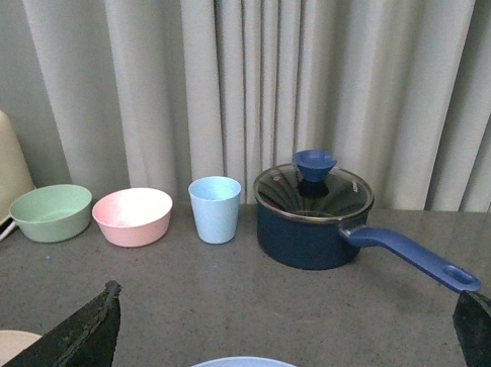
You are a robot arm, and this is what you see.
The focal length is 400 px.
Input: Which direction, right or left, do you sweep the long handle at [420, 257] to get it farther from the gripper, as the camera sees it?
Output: Right
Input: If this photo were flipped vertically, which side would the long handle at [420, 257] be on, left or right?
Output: Right
